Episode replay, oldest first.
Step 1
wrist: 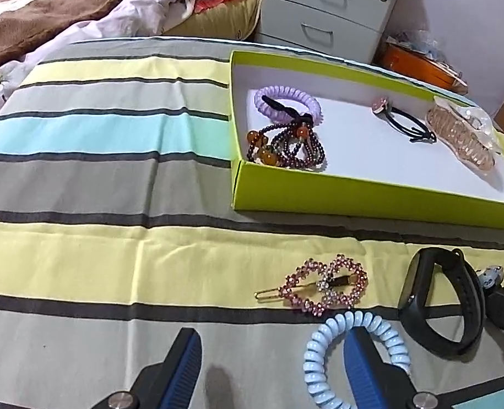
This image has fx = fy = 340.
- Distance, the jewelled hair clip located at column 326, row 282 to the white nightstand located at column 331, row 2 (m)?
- 0.983 meters.
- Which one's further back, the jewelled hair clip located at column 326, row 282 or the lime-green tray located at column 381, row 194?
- The lime-green tray.
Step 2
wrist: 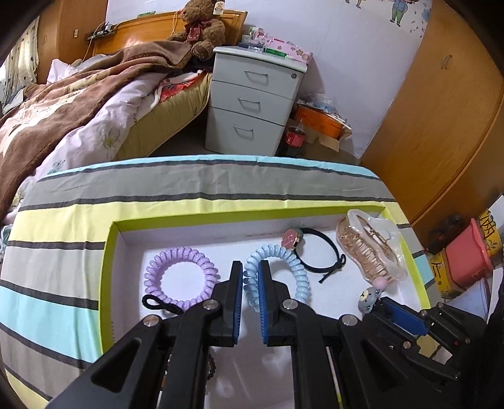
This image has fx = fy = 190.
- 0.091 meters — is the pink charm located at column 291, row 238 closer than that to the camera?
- Nope.
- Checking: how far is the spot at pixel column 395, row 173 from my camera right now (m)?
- 0.753 meters.
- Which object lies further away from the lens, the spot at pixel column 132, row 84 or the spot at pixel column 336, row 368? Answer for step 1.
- The spot at pixel column 132, row 84.
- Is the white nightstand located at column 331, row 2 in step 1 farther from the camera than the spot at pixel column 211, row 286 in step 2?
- Yep.
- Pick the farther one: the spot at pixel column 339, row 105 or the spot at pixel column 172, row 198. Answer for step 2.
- The spot at pixel column 339, row 105.
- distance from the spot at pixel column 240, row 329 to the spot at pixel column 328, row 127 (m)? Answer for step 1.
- 0.179 meters.
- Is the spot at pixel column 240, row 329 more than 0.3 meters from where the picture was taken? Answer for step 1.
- Nope.
